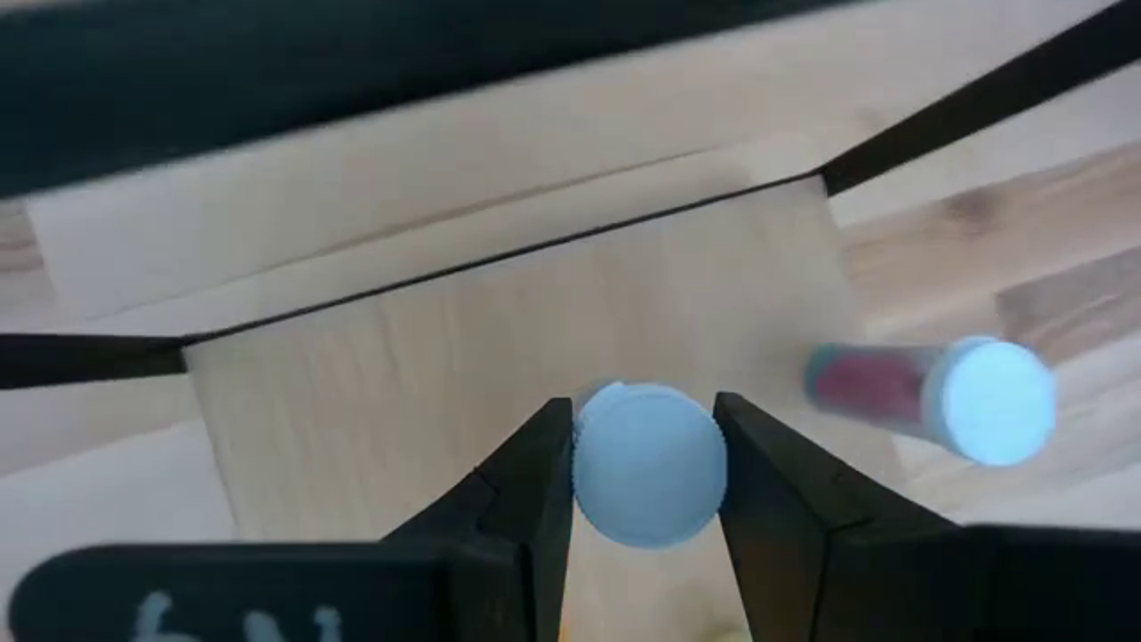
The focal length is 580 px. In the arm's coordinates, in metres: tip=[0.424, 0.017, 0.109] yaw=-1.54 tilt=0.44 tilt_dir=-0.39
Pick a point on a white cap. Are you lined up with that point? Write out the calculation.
White cap: at (648, 469)
Where the gripper would land: (633, 421)
Gap right in the image ≈ -0.002 m
Gap up in the image ≈ -0.006 m
Image right, in the arm's axes = (cos(yaw), sin(yaw)) = (cos(-1.54), sin(-1.54)) = (0.031, -1.000)
Image up, in the arm's axes = (-sin(yaw), cos(yaw)) = (1.000, 0.031)
Move = gap right · image right + gap up · image up = -0.002 · (0.031, -1.000) + (-0.006) · (1.000, 0.031) = (-0.006, 0.002) m
Target = tip + move = (0.424, 0.017) + (-0.006, 0.002) = (0.418, 0.019) m
Distance to move = √((-0.006)² + 0.002²) = 0.006 m
Lined up (within 0.02 m)? 0.006 < 0.02, so yes
